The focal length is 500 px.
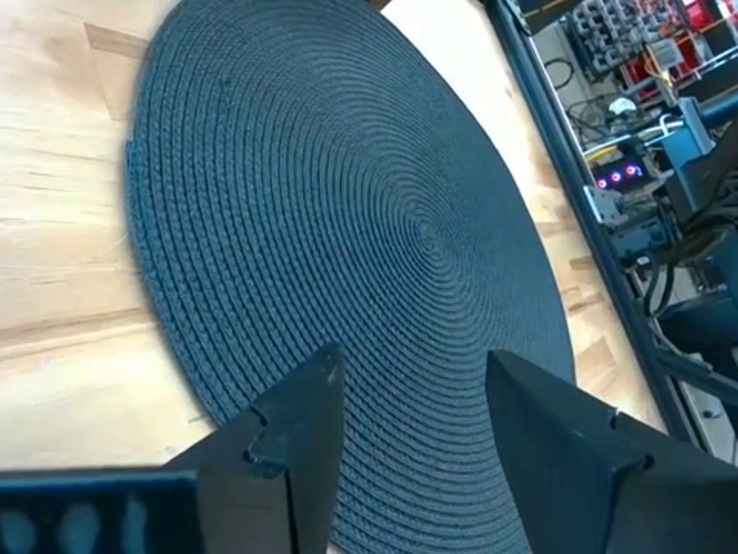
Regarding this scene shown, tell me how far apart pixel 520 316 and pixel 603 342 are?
0.184 metres

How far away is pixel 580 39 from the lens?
15.906 ft

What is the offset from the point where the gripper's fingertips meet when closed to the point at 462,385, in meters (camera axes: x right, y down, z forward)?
(0.042, 0.042, 0.177)

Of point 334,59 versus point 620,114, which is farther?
point 620,114

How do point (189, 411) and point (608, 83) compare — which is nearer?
point (189, 411)

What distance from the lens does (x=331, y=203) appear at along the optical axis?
262 millimetres

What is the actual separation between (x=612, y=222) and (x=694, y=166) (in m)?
0.103

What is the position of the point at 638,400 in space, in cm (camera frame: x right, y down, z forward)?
(28.6, 13.1, 51.9)

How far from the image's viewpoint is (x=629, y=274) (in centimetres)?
59.2

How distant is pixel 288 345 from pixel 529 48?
62.0 cm

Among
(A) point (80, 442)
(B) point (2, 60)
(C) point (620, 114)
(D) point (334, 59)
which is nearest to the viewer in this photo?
(A) point (80, 442)

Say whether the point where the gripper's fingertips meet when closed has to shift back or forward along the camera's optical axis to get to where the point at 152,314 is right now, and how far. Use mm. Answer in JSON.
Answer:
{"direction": "forward", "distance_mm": 61}

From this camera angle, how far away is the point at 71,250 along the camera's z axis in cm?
15.9

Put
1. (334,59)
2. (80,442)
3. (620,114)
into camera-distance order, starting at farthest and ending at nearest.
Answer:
(620,114) > (334,59) > (80,442)

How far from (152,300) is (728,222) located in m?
0.596

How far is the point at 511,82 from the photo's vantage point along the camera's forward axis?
0.604 meters

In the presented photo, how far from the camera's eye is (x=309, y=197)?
25.1 centimetres

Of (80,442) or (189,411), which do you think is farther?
(189,411)

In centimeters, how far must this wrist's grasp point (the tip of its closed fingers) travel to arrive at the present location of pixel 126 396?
10.0

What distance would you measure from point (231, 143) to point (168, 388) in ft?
0.375

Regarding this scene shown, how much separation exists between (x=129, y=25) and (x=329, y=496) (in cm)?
21.1

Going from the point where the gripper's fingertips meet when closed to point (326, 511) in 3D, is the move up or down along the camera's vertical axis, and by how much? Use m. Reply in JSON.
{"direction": "down", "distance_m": 0.020}

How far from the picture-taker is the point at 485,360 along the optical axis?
1.034 feet

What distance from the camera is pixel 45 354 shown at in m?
0.143

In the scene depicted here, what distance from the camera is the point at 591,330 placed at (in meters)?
0.492

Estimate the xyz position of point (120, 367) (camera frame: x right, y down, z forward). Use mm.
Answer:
(-78, 28, 157)

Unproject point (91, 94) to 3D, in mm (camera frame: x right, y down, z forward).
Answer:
(-103, -67, 185)
